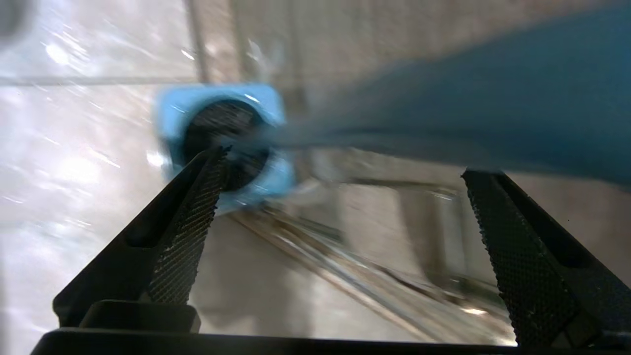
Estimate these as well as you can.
Figure out whether the surface at (x=299, y=259) or the surface at (x=423, y=38) is nearer the camera.
1: the surface at (x=299, y=259)
2: the surface at (x=423, y=38)
1: the surface at (x=299, y=259)
Along the viewing direction, how far away is the surface at (x=388, y=25)?
1: 45.8 inches
2: 68.5 inches
3: 30.7 inches
4: 20.5 inches
4: 20.5 inches
What's farther from the viewpoint: the surface at (x=131, y=176) or the surface at (x=279, y=264)?
1: the surface at (x=131, y=176)
2: the surface at (x=279, y=264)
2: the surface at (x=279, y=264)
